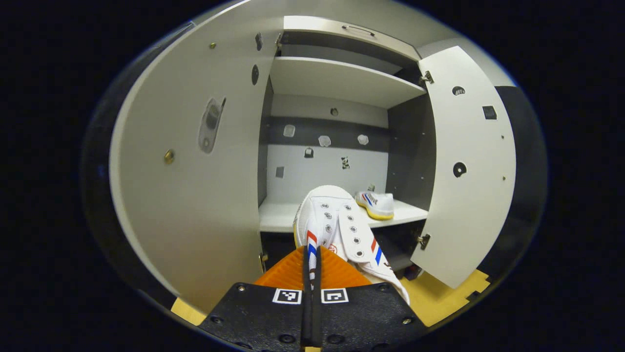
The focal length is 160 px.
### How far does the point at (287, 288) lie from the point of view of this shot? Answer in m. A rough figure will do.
0.07 m, roughly.

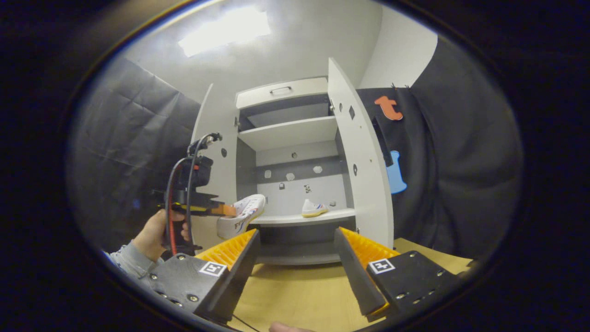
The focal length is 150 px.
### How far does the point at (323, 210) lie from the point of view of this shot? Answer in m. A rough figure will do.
0.55 m, roughly.

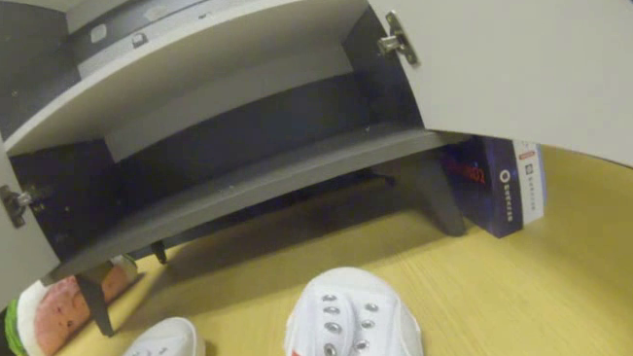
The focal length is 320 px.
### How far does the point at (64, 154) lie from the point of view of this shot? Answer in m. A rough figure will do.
0.36 m, roughly.

